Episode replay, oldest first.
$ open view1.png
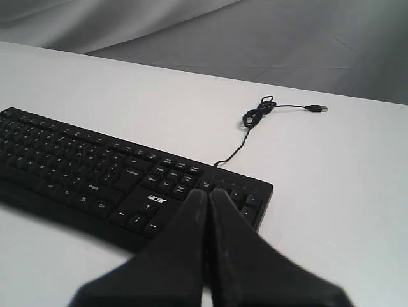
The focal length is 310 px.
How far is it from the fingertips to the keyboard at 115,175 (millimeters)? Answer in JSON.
{"answer_mm": 284}
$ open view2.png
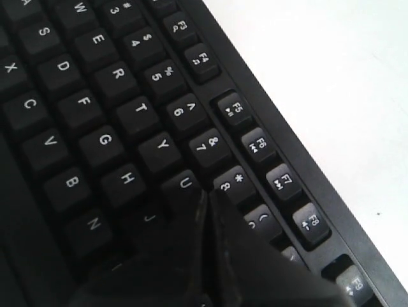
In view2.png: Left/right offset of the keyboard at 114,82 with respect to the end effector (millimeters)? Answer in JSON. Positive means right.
{"right_mm": -40}
